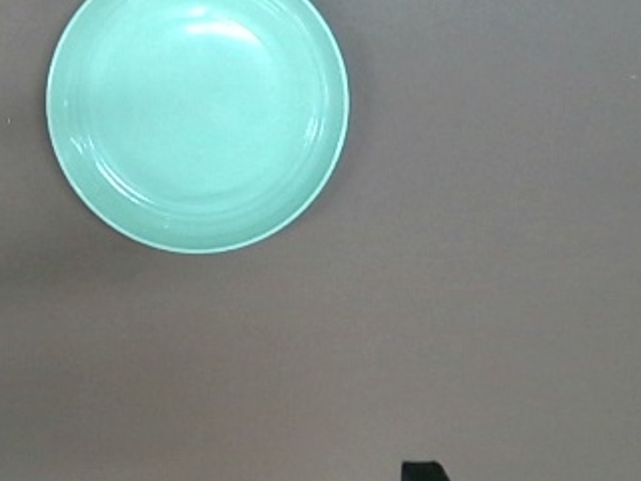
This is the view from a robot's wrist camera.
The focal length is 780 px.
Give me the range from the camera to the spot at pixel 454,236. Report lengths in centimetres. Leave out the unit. 57.4
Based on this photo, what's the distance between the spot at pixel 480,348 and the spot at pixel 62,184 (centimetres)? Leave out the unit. 33.1
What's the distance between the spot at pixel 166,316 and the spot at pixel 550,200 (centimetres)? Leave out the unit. 28.9
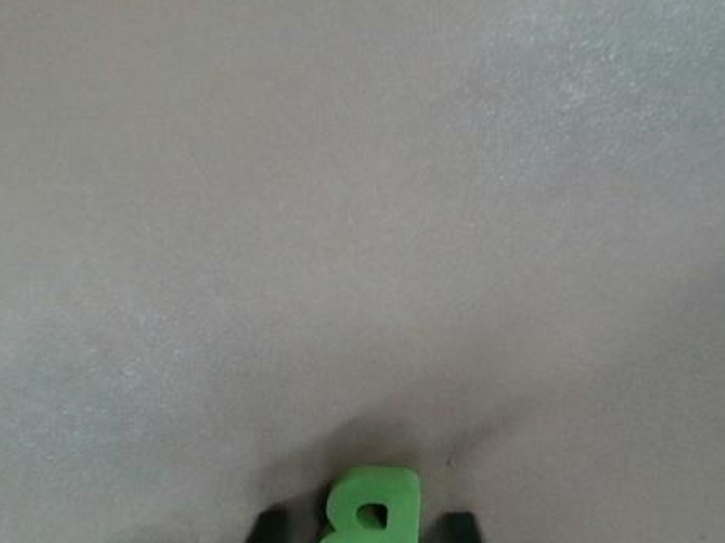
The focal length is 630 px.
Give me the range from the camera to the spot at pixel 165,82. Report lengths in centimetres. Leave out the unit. 15.2
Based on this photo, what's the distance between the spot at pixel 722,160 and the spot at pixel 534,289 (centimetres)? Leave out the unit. 5.2
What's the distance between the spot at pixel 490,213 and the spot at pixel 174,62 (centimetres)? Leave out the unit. 8.1
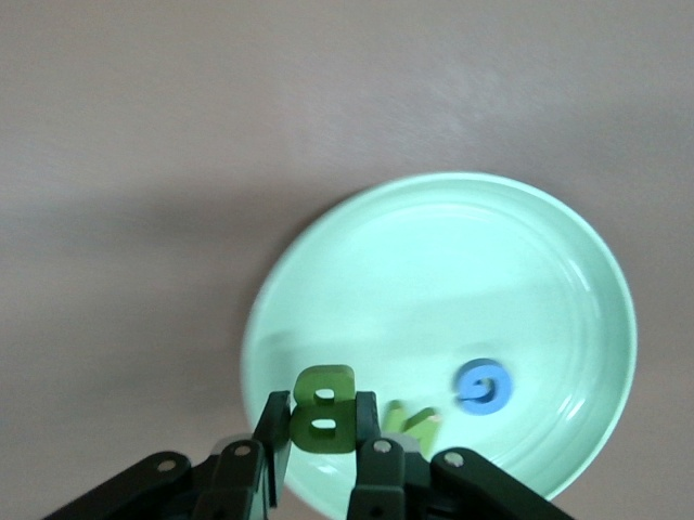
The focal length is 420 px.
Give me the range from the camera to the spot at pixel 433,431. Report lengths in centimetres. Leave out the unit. 23.8
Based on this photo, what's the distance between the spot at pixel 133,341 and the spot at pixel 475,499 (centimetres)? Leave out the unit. 19.2
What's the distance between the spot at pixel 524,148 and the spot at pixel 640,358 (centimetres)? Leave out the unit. 14.3
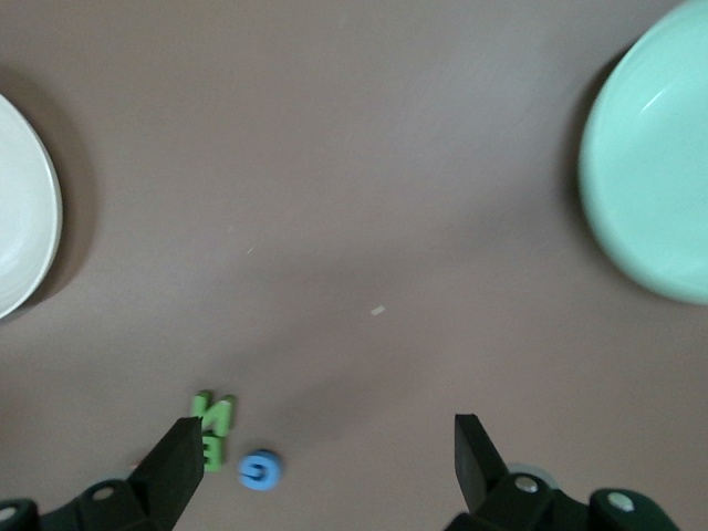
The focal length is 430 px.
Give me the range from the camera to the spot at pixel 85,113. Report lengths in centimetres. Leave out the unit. 32.3
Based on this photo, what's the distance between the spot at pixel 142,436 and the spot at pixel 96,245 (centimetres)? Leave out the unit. 16.6
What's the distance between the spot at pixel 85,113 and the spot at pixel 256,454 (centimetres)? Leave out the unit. 30.0
